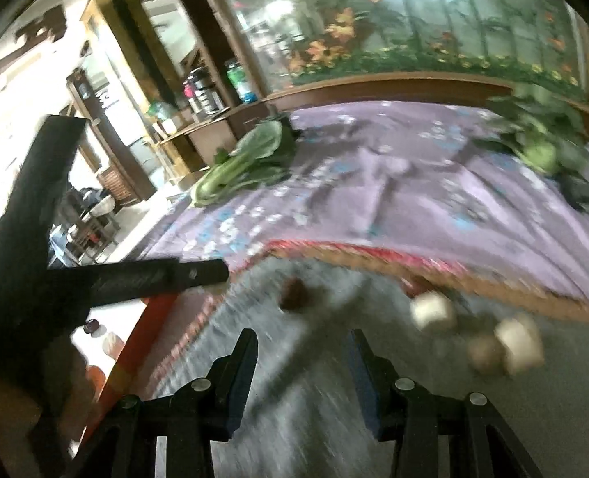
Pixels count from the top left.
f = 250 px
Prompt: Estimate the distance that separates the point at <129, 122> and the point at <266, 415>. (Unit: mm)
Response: 4659 millimeters.

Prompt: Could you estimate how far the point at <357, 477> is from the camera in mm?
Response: 90 millimeters.

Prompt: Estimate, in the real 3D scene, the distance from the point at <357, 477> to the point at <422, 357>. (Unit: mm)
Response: 86 millimeters.

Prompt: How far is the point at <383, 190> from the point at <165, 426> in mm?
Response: 278 millimeters.

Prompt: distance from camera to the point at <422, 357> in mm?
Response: 132 millimeters.

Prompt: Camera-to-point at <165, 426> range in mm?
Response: 55 millimeters.

